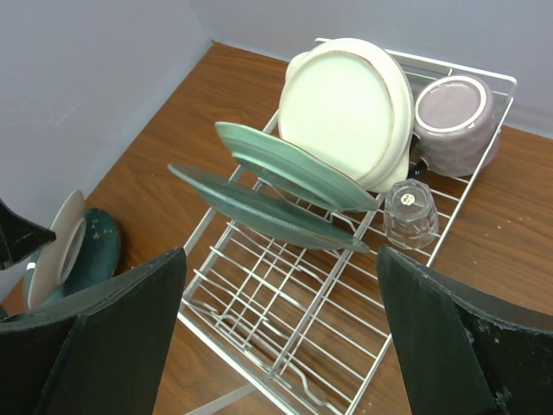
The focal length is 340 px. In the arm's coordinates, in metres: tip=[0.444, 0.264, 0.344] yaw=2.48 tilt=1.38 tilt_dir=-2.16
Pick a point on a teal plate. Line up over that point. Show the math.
Teal plate: pixel (281, 163)
Going straight down, the gripper lands at: (365, 344)
Error right in the image ≈ -0.035 m
Error up in the image ≈ 0.126 m
Image right, in the arm's axes = (cos(yaw), sin(yaw)) = (cos(2.48), sin(2.48)) = (-0.789, 0.614)
Image up, in the arm's axes = (-sin(yaw), cos(yaw)) = (-0.614, -0.789)
Move = error right × image right + error up × image up = -0.035 × (-0.789, 0.614) + 0.126 × (-0.614, -0.789) = (-0.050, -0.121) m
Goal = tip + move = (0.444, 0.264) + (-0.050, -0.121) = (0.394, 0.143) m
Distance to move = √((-0.050)² + (-0.121)²) = 0.131 m
Lined up to begin with (within 0.02 m)? 0.131 ≥ 0.02, so no
